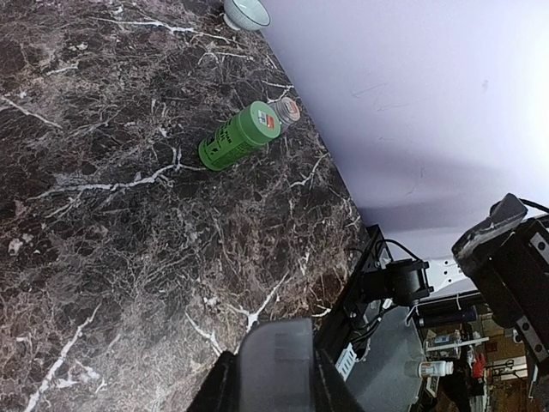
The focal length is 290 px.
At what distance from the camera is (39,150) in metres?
0.23

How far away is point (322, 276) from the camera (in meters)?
0.50

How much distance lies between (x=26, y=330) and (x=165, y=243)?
0.580 ft

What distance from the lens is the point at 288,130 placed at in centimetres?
56.3

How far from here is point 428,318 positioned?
2.457ft

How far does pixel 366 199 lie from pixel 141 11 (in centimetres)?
65.8

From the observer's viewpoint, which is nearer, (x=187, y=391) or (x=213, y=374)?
(x=213, y=374)

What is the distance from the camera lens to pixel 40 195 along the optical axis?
0.734 feet

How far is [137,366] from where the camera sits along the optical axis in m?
0.24

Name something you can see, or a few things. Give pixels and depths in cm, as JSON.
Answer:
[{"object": "green bottle", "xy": [238, 139], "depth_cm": 33.6}]

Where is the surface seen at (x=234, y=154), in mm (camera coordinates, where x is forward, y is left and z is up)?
(358, 40, 64)

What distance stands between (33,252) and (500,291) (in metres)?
0.38

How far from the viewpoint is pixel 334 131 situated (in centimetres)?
71.0

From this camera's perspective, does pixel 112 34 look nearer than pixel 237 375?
No

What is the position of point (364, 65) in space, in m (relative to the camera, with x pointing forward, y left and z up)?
(0.601, -0.226, 0.326)

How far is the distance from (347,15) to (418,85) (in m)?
0.23

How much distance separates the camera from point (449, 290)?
694 millimetres

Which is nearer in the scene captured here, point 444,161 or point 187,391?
point 187,391
